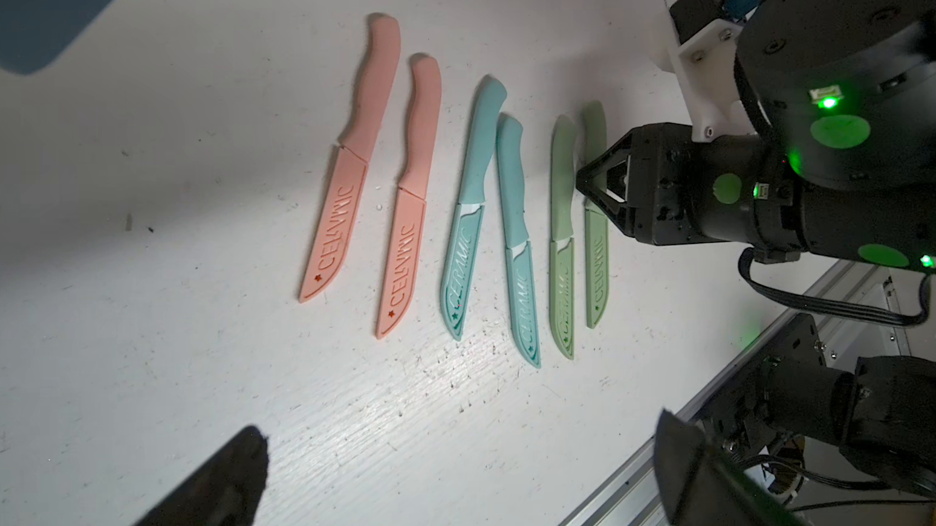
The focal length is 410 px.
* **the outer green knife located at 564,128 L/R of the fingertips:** right
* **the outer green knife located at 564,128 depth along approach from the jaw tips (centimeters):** 25.9
